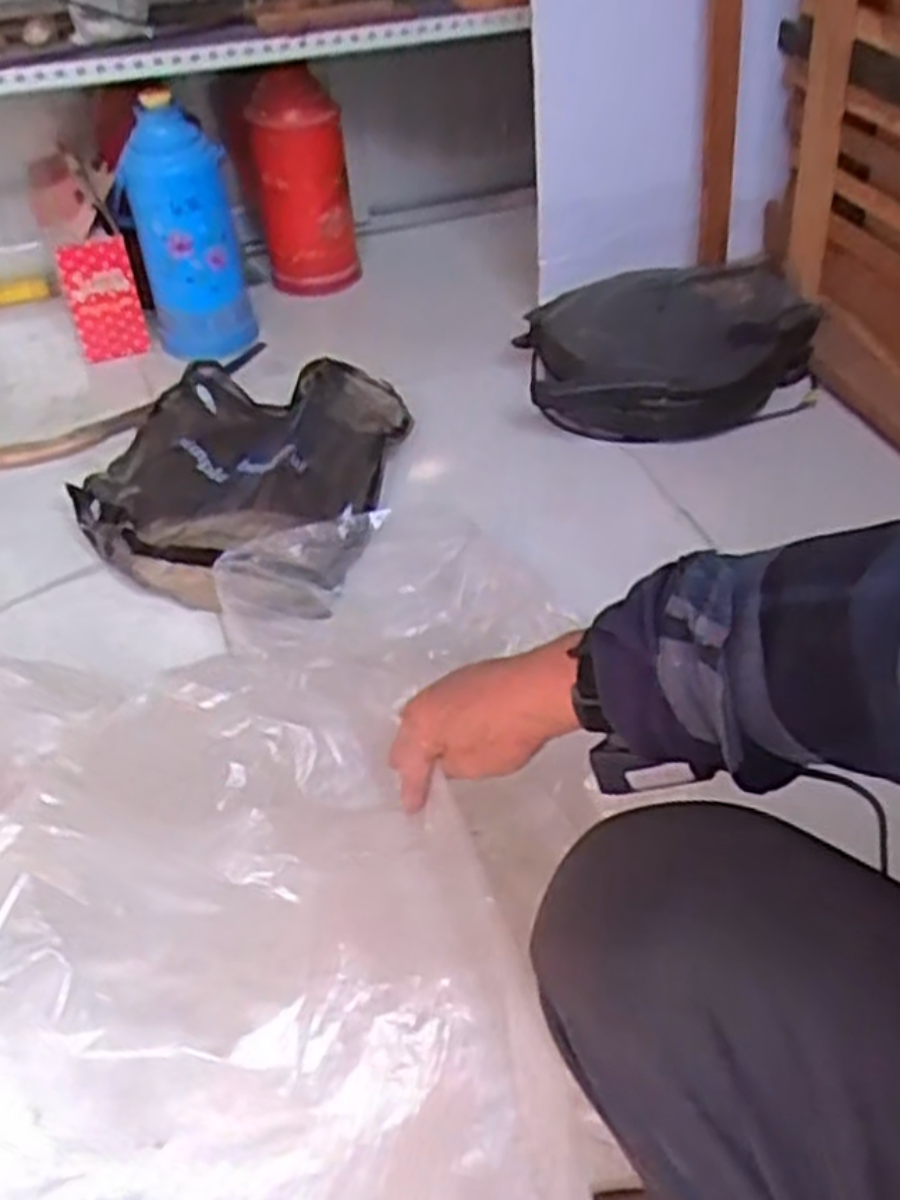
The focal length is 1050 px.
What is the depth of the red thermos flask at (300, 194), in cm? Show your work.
Edges: (282, 66), (322, 295)
True size ≈ 35.7 cm
Apparent size = √((322 - 282)² + (295 - 66)²) = 232 px
Distance = focal length × true size / apparent size = 1050 × 35.7 / 232 = 161.6 cm
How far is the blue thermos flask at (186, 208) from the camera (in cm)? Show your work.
Edges: (155, 90), (209, 359)
True size ≈ 39.0 cm
Apparent size = √((209 - 155)² + (359 - 90)²) = 274 px
Distance = focal length × true size / apparent size = 1050 × 39.0 / 274 = 149.5 cm
